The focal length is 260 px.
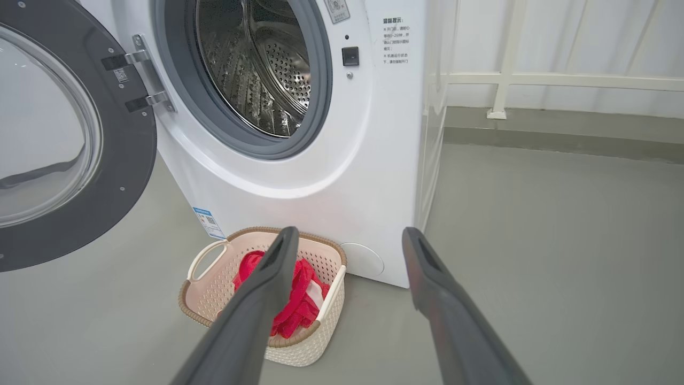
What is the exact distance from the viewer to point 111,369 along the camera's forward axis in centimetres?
50.3

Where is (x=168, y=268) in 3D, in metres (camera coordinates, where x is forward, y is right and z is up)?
(0.711, -0.468, -0.210)

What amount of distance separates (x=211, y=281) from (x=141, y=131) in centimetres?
32.0

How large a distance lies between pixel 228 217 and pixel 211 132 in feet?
0.746

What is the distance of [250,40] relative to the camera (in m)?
0.699

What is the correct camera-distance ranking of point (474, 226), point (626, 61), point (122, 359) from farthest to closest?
1. point (626, 61)
2. point (474, 226)
3. point (122, 359)

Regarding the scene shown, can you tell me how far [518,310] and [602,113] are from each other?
3.276 ft

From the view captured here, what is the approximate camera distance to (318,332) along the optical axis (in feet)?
1.274

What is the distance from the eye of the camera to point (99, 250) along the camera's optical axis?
2.684 feet

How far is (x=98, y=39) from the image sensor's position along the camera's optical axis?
1.333 ft

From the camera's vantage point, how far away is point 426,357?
450mm

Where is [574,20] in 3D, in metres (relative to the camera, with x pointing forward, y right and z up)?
(0.853, 0.807, 0.589)

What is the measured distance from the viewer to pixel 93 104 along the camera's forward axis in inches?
16.51

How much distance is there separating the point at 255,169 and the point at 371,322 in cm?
38.4

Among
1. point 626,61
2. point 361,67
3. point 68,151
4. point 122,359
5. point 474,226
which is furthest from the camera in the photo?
point 626,61

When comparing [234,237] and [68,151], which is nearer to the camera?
[68,151]

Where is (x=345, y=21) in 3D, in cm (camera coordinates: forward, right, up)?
(31.5, 0.7, 20.7)

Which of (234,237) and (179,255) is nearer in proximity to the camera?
(234,237)

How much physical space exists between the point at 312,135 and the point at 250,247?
31.8 centimetres

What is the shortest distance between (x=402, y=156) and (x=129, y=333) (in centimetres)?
69.5

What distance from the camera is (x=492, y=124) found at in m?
1.013

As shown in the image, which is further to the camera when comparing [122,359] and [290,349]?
[122,359]

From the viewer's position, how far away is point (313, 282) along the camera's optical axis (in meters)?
0.515
